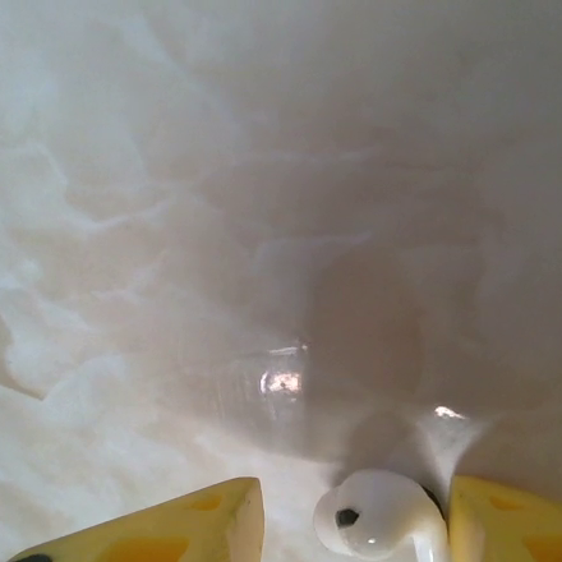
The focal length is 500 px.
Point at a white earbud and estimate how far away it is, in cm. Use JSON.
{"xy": [379, 510], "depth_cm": 8.6}
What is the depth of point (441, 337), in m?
0.081
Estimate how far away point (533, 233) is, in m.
0.070
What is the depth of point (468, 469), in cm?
8.9
